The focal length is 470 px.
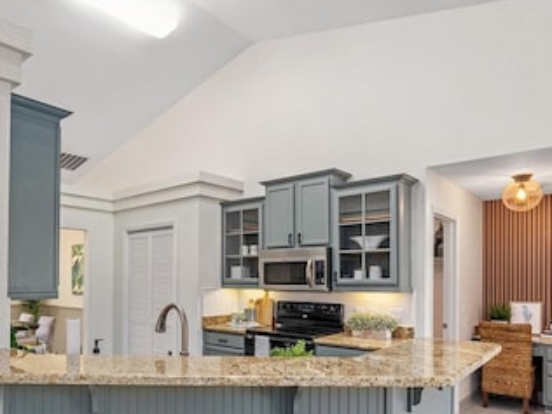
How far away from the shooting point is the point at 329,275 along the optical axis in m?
4.66

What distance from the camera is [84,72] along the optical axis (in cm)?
524

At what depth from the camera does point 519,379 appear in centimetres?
520

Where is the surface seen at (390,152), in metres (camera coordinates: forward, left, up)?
(4.84, -1.01, 0.47)

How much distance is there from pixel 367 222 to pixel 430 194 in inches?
23.9

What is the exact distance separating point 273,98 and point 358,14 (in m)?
1.24

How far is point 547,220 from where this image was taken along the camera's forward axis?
5964 mm

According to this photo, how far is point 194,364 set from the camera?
65.0 inches

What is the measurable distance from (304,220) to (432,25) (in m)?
2.00

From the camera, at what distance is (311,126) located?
210 inches

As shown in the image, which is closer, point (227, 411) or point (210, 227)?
point (227, 411)

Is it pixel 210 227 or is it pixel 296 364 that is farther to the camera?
pixel 210 227

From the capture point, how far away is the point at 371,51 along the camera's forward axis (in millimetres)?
5038

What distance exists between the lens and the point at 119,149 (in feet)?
22.8

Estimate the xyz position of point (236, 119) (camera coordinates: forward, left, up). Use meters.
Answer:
(5.91, 0.53, 1.03)

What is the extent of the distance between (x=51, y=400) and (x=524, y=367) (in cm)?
497

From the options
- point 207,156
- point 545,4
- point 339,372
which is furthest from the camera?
point 207,156

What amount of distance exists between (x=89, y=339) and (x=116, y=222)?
5.23ft

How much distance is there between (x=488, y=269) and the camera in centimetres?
622

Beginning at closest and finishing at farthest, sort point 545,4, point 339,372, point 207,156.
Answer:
point 339,372, point 545,4, point 207,156

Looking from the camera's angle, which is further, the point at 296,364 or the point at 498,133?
the point at 498,133

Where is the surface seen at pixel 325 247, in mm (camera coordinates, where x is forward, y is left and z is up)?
(4693, -434, -411)

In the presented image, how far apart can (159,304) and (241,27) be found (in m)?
3.20
